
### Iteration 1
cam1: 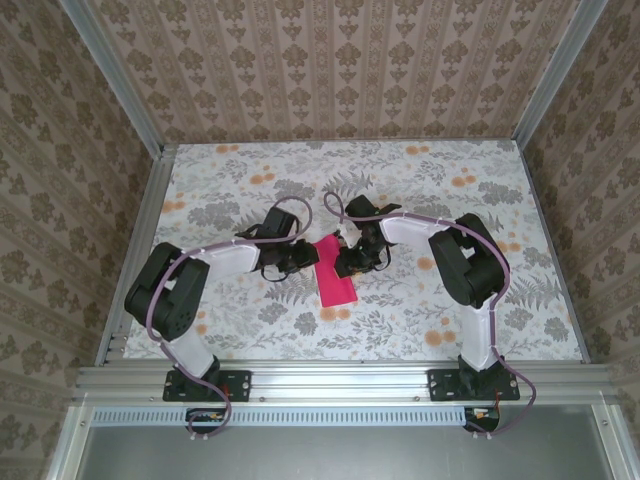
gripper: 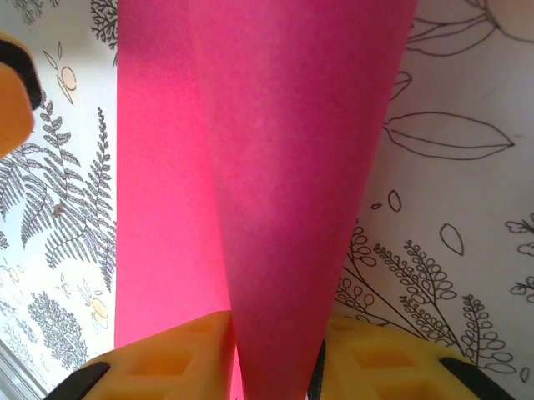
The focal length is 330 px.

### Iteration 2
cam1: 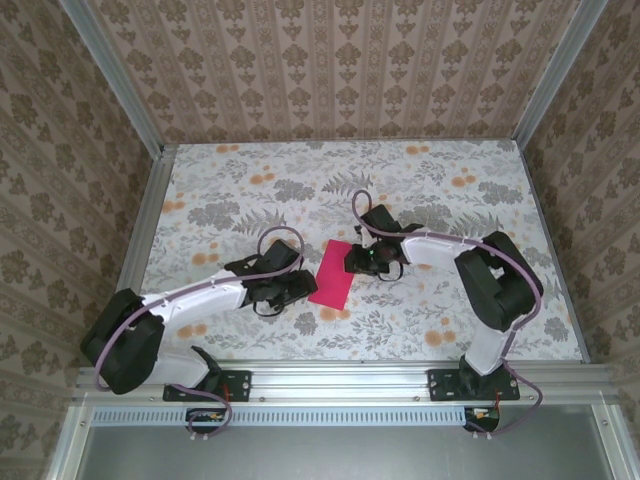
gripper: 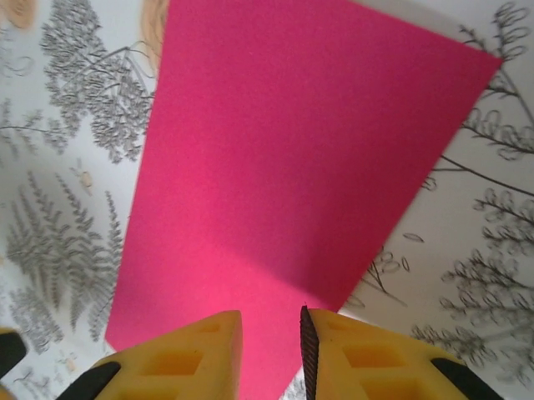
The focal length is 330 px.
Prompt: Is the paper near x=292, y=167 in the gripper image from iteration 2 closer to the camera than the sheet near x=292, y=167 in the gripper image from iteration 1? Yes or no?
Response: no

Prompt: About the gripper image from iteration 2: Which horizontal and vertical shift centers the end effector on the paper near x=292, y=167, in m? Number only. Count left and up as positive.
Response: -0.006, +0.039

